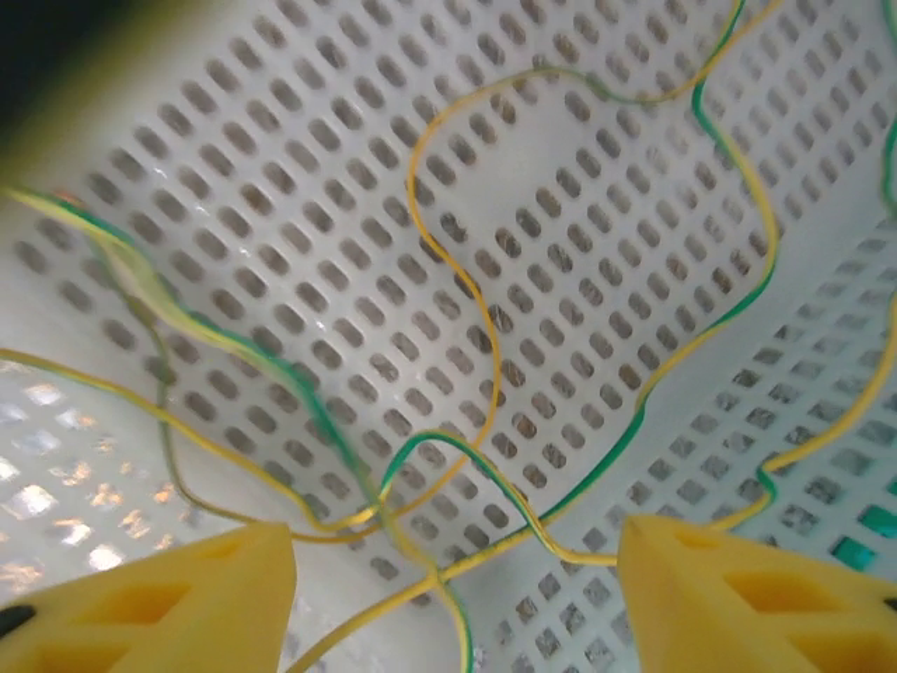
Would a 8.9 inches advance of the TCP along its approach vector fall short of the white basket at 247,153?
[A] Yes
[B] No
[B]
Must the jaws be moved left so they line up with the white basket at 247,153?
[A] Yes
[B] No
[A]
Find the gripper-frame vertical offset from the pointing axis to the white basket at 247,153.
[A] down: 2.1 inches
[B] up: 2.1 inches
[B]
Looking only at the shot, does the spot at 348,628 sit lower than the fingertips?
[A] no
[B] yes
[B]
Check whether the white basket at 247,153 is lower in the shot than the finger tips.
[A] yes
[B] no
[B]
